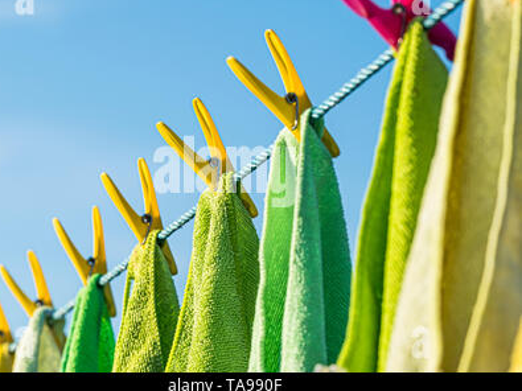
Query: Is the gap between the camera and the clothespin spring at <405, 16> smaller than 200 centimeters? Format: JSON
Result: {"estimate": true}
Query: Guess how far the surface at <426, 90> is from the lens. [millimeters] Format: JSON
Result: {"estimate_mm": 686}
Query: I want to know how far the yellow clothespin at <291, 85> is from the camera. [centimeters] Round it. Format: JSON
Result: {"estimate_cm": 81}
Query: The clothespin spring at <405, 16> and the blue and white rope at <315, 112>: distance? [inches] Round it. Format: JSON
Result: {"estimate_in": 4}
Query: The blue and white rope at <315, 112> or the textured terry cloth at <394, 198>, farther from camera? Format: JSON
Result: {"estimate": "blue and white rope"}
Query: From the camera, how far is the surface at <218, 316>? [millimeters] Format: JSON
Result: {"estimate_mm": 810}
